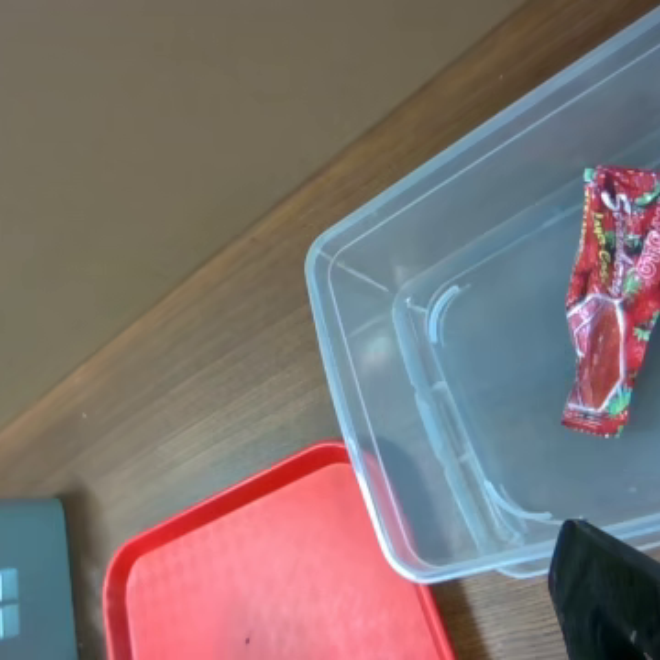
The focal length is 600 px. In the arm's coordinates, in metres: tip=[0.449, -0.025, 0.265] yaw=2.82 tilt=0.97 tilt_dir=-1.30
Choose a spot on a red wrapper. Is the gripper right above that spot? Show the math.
Red wrapper: pixel (640, 200)
Spot straight below the gripper: (610, 535)
Error right in the picture ≈ 0.045 m
Error up in the picture ≈ 0.160 m
Picture right, in the arm's axes = (cos(yaw), sin(yaw)) = (cos(2.82), sin(2.82)) = (-0.949, 0.316)
Picture up, in the arm's axes = (-sin(yaw), cos(yaw)) = (-0.316, -0.949)
Move = error right × picture right + error up × picture up = 0.045 × (-0.949, 0.316) + 0.160 × (-0.316, -0.949) = (-0.093, -0.138) m
Target = tip + move = (0.449, -0.025) + (-0.093, -0.138) = (0.356, -0.163) m
Length of the move = √((-0.093)² + (-0.138)²) = 0.166 m
Lined up (within 0.02 m)? 0.166 ≥ 0.02, so no
